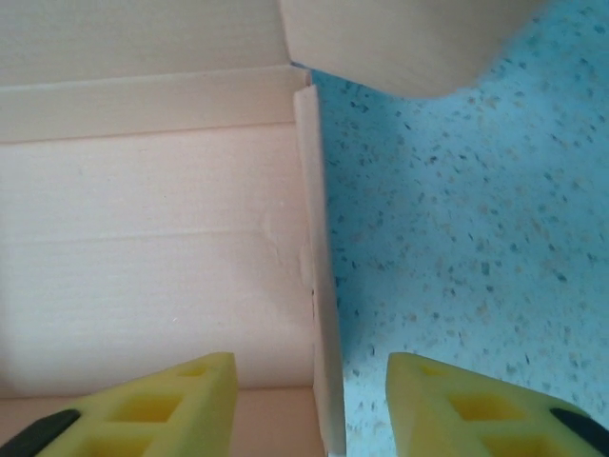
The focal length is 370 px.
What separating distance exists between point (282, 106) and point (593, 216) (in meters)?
0.119

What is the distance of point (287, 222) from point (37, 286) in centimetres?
10.1

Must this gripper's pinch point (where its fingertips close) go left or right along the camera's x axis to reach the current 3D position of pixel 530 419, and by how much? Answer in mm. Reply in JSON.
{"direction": "right", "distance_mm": 35}

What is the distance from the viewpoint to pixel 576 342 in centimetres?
13.8

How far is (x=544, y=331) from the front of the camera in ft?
0.453

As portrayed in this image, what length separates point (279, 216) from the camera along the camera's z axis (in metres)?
0.138

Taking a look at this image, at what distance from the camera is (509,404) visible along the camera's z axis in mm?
66

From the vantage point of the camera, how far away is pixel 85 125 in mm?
126

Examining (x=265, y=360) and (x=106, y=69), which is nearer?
(x=106, y=69)

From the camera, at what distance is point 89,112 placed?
11.6 cm

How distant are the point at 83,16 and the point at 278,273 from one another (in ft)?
0.312

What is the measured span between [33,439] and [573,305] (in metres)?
0.163

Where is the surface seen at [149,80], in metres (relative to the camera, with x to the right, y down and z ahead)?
(-0.041, -0.040, 0.097)

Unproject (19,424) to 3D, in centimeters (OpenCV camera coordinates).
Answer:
(-10.4, 6.9, 13.4)

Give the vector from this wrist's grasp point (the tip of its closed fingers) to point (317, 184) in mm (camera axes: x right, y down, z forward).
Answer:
(2, -47, 3)

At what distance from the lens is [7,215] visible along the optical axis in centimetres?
14.2

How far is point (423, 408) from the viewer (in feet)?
0.220

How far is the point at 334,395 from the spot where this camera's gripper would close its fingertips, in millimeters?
13

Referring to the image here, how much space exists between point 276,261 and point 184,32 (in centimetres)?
8.3

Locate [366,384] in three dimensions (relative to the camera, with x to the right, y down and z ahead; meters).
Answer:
(0.023, 0.058, 0.142)

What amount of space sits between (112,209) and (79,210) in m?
0.013

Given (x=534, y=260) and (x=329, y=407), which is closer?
(x=329, y=407)

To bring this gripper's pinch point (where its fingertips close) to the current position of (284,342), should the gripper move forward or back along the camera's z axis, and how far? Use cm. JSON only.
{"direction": "forward", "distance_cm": 4.8}

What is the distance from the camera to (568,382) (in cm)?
13.9

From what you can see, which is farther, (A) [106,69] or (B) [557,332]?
(B) [557,332]
